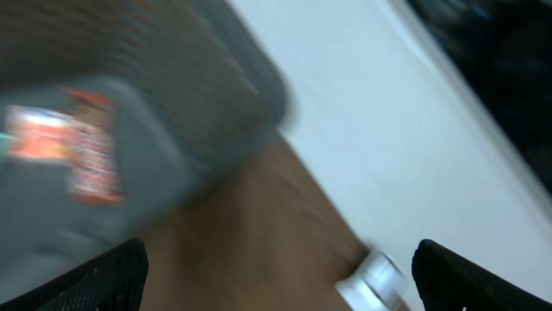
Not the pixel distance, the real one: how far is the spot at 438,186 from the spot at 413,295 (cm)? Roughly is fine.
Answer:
32
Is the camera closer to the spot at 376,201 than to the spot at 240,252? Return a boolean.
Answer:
False
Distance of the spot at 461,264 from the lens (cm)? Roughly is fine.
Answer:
7
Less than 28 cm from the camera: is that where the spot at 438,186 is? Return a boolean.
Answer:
False
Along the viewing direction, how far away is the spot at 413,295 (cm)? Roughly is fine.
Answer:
69
